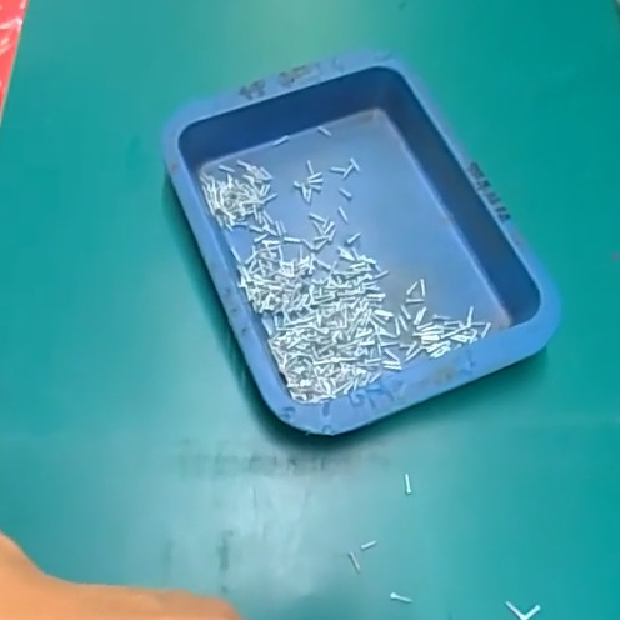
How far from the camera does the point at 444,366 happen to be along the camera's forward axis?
0.837ft

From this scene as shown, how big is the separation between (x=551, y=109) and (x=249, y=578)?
257 mm

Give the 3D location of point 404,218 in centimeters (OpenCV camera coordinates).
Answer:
(4.1, -4.0, 30.6)

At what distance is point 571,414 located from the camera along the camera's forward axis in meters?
0.28

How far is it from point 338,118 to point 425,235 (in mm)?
71

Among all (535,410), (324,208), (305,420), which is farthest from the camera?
(324,208)

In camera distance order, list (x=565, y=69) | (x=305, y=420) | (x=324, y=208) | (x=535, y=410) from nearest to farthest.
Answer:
(x=305, y=420)
(x=535, y=410)
(x=324, y=208)
(x=565, y=69)

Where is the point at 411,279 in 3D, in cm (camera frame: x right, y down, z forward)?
(4.2, -1.3, 29.3)

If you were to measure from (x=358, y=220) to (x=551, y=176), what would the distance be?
0.10m

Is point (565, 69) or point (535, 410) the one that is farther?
point (565, 69)

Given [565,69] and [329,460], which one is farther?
[565,69]

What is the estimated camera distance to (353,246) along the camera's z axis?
29.9cm

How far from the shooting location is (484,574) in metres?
0.25

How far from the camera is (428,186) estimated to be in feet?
1.04

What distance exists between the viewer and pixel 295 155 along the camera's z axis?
1.059 ft

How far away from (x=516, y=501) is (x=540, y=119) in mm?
186

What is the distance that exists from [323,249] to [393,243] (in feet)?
0.10

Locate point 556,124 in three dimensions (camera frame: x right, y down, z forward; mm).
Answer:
(119, -90, 342)

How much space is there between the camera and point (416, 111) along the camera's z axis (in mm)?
325

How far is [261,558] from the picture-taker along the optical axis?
0.822 ft

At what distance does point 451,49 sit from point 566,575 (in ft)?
0.85

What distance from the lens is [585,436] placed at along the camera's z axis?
0.897 ft

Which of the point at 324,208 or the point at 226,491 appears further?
the point at 324,208
